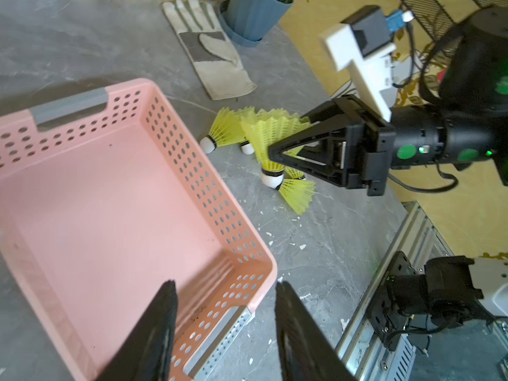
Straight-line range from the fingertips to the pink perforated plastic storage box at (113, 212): 26.7 centimeters.
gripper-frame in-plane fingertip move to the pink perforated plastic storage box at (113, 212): Left 14.1 centimeters, down 11.9 centimeters.
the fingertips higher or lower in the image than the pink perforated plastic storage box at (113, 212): Lower.
